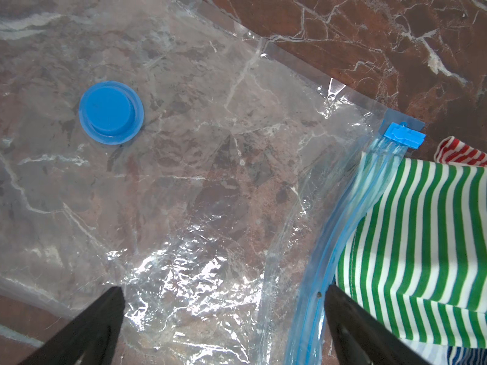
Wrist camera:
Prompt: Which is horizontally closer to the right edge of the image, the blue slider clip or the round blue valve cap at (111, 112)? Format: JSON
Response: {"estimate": "the blue slider clip"}

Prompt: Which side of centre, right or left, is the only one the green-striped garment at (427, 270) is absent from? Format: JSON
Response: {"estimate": "left"}

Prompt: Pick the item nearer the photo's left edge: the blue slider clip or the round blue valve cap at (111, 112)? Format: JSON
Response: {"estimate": "the round blue valve cap"}

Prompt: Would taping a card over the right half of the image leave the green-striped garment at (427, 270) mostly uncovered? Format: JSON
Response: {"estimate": "no"}

